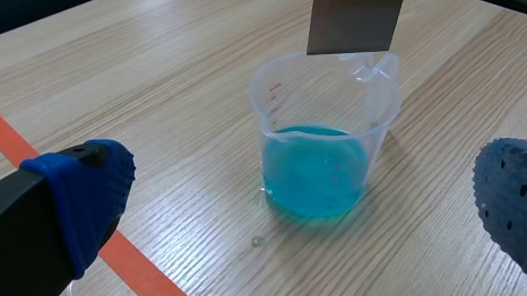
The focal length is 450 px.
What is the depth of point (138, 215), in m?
0.311
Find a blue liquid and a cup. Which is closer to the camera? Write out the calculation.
Blue liquid: at (314, 179), depth ≈ 27.7 cm
Cup: at (327, 109), depth ≈ 33.8 cm
Compare the depths: 27.7 < 33.8
Closer to the camera: blue liquid
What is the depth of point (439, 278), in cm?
27.5
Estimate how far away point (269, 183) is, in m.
0.307
